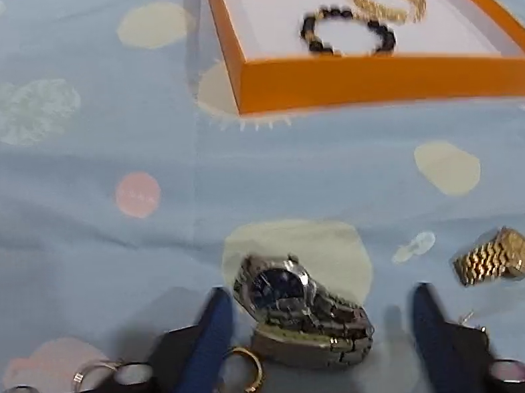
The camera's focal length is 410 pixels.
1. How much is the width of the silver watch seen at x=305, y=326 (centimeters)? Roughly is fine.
In reality, the silver watch seen at x=305, y=326 is 4 centimeters wide.
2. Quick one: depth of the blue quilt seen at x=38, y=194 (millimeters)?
The depth of the blue quilt seen at x=38, y=194 is 145 millimeters.
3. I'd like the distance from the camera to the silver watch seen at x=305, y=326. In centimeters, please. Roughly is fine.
The distance between the lens and the silver watch seen at x=305, y=326 is 12 centimeters.
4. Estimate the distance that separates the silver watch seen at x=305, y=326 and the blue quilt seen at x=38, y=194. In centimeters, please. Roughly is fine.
As the crow flies, the silver watch seen at x=305, y=326 to the blue quilt seen at x=38, y=194 is 12 centimeters.
